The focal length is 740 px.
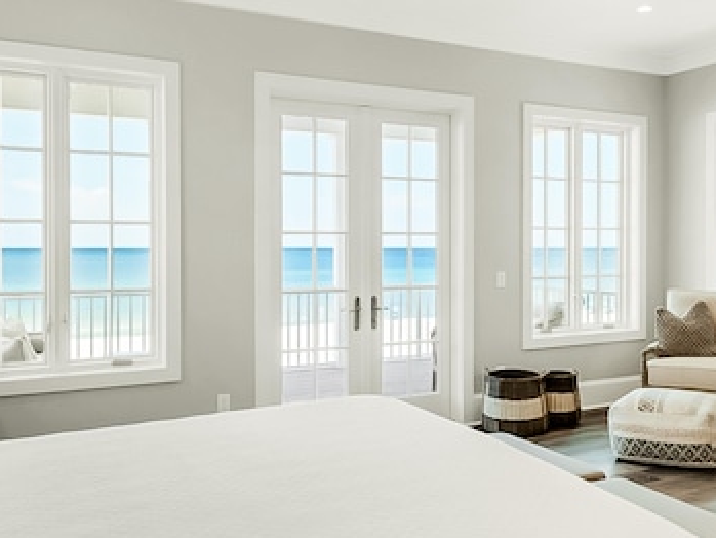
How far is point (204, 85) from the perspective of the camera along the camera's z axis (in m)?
4.58

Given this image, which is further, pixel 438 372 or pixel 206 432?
pixel 438 372

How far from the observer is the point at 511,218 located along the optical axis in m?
5.37

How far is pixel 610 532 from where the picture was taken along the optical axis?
1534 mm

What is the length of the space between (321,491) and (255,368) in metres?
2.85

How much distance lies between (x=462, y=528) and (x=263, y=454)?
2.74 ft

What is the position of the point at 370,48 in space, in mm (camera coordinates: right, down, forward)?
(98, -1445, 4955)

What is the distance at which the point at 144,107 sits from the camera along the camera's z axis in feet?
15.1

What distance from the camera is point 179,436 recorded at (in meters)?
2.52

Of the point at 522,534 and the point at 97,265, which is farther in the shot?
the point at 97,265

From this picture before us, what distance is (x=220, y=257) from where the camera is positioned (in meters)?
4.62

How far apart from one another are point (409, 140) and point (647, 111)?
7.03 ft

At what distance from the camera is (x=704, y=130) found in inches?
218

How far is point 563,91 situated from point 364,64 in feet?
5.31

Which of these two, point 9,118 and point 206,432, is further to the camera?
point 9,118

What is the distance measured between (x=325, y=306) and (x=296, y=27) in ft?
5.81

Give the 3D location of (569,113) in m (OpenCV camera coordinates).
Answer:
(1.62, -1.19, 5.55)

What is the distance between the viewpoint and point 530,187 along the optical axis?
542 cm

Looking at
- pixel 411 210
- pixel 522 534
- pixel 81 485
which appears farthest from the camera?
pixel 411 210

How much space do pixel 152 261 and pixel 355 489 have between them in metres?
2.98

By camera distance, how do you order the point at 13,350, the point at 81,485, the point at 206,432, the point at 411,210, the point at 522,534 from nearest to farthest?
the point at 522,534 < the point at 81,485 < the point at 206,432 < the point at 13,350 < the point at 411,210

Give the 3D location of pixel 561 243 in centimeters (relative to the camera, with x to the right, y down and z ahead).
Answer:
(159, -20, 565)

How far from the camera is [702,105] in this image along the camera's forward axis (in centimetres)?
557
